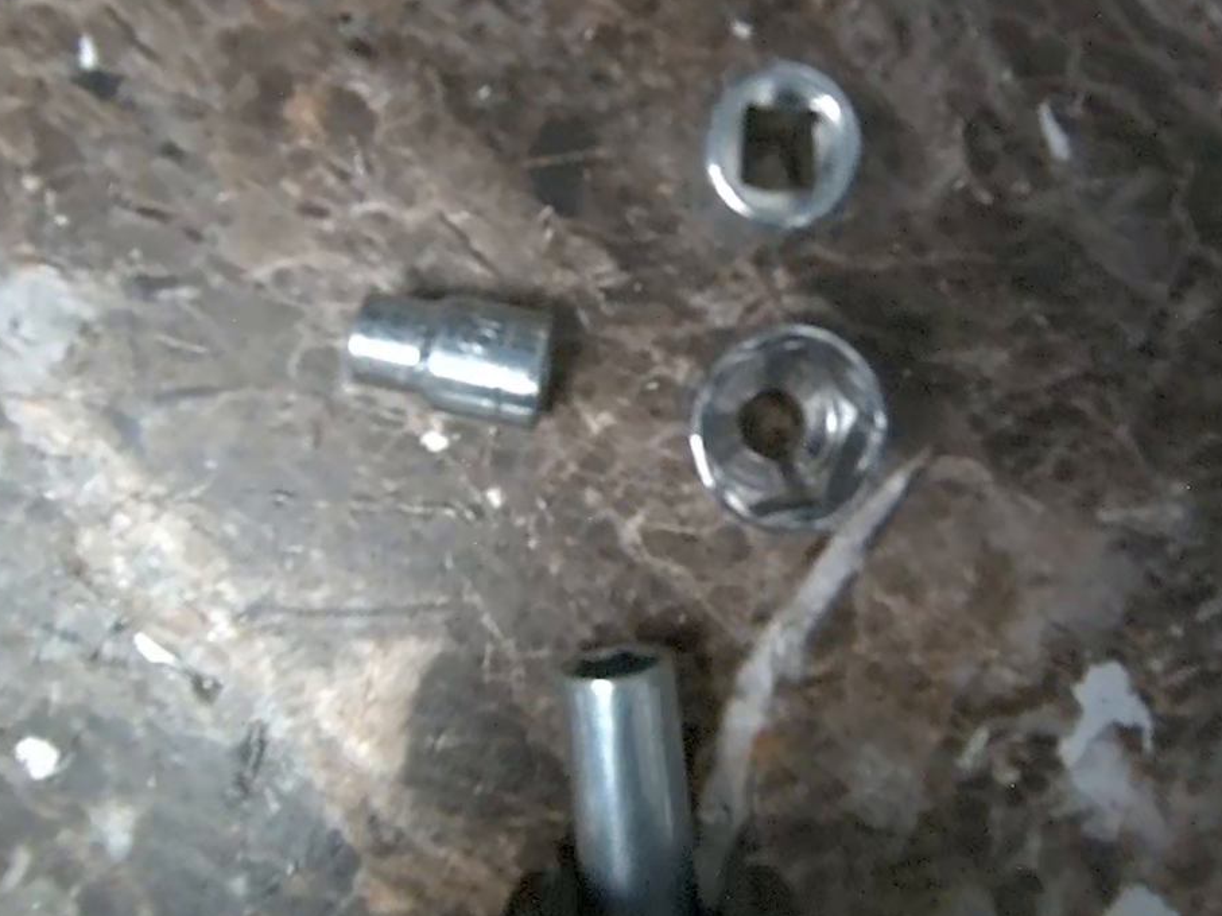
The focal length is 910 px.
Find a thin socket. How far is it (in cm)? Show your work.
Pixel: (465, 352)
Endpoints: (348, 333), (551, 372)
Size in pixels = √((551 − 348)² + (372 − 333)²) = 207 px
Physical size ≈ 2.0 cm
Distance = focal length × physical size ÷ size in pixels = 910 × 2.0 ÷ 207 = 8.8 cm
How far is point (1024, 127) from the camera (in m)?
0.096
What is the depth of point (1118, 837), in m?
0.097
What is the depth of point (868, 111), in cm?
9.5
